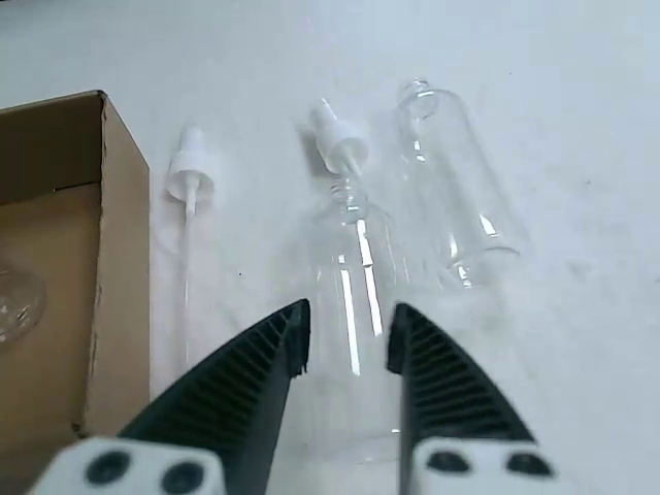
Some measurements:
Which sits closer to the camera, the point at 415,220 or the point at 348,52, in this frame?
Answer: point at 415,220
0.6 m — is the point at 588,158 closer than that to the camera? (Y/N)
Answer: Y
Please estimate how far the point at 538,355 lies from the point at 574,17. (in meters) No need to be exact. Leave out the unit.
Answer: 0.24
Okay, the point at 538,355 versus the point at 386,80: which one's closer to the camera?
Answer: point at 538,355
